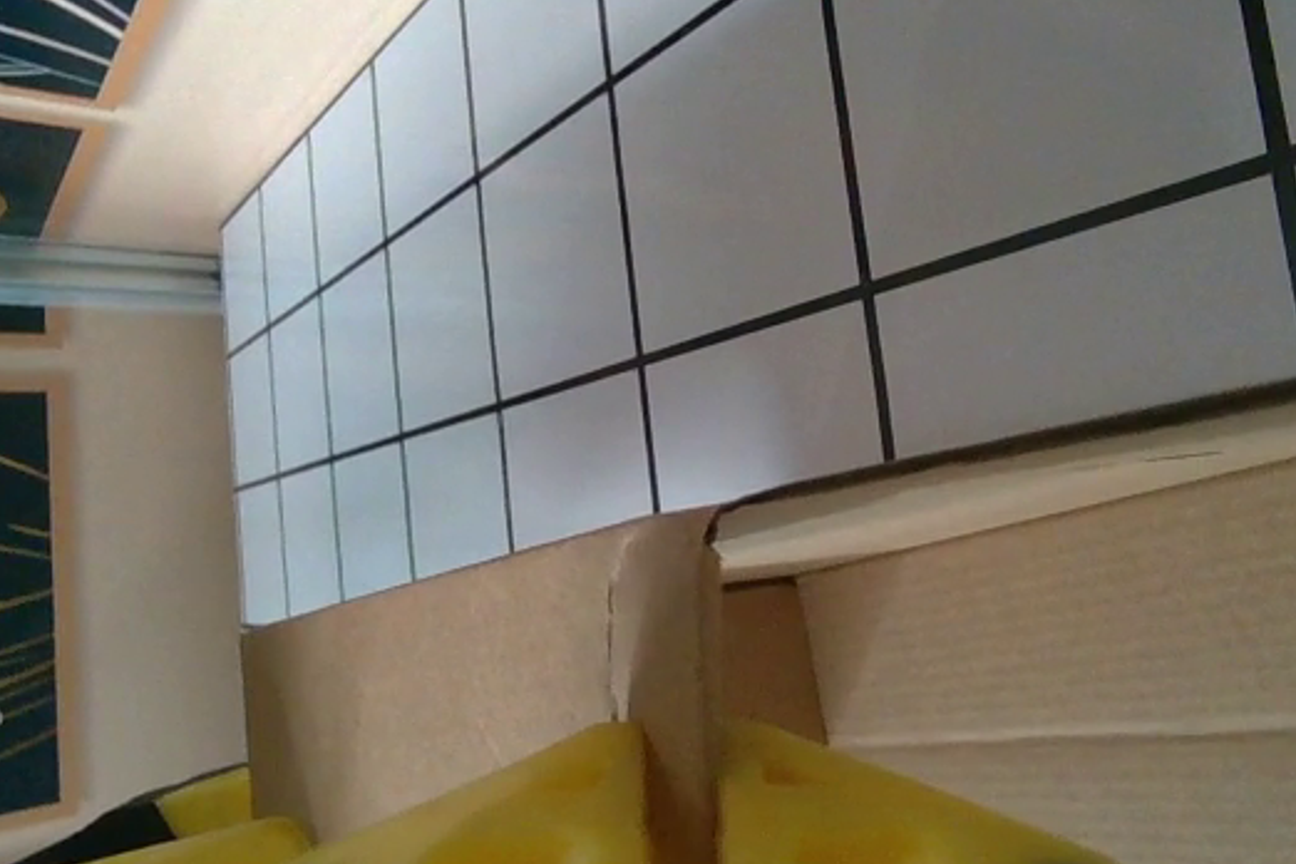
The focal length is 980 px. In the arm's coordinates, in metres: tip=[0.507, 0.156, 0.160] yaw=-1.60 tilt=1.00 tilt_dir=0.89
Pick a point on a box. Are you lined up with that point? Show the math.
Box: at (1153, 634)
Going straight down, the gripper lands at: (1270, 626)
Offset right in the image ≈ -0.022 m
Offset up in the image ≈ -0.004 m
Image right, in the arm's axes = (cos(yaw), sin(yaw)) = (cos(-1.60), sin(-1.60)) = (-0.029, -1.000)
Image up, in the arm's axes = (-sin(yaw), cos(yaw)) = (1.000, -0.029)
Move = offset right × image right + offset up × image up = -0.022 × (-0.029, -1.000) + (-0.004) × (1.000, -0.029) = (-0.003, 0.022) m
Target = tip + move = (0.507, 0.156) + (-0.003, 0.022) = (0.504, 0.178) m
Length of the move = √((-0.003)² + 0.022²) = 0.022 m
Lined up (within 0.02 m)? 0.022 ≥ 0.02, so no
